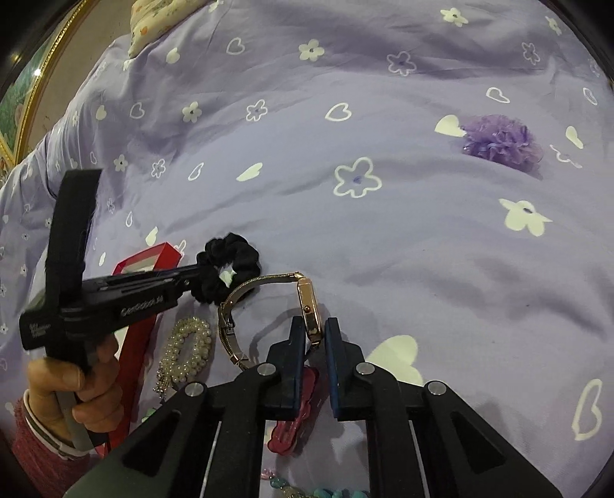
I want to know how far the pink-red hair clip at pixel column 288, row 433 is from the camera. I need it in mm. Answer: Close to 107 millimetres.
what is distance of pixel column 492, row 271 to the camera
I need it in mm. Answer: 110 millimetres or so.
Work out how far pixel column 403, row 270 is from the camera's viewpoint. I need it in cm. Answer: Its depth is about 13.9 centimetres.
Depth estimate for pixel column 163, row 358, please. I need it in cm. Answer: It's 17.4 centimetres away.
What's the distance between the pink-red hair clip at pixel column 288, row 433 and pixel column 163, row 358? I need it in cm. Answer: My estimate is 14.2 centimetres.
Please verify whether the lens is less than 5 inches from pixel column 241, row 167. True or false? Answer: false
